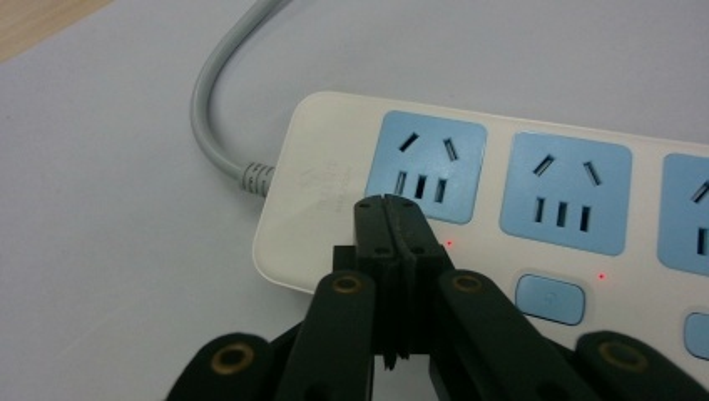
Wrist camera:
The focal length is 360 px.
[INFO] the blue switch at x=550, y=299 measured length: 1.8 centimeters
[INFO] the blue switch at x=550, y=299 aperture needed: 1.1 centimeters
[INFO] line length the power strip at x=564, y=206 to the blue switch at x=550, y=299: 2.8 centimeters
